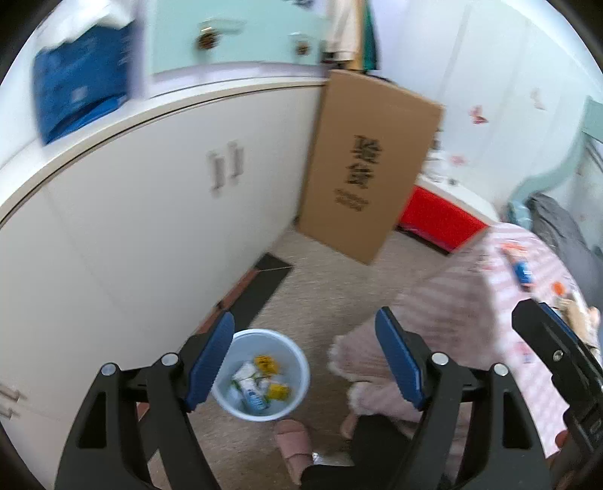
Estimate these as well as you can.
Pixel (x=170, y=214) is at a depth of 0.424 m.
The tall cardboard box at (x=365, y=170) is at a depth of 0.849 m.
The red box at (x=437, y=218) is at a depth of 1.163 m.
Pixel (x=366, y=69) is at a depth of 0.786 m.
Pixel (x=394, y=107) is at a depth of 0.635 m.
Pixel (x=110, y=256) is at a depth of 0.311 m.
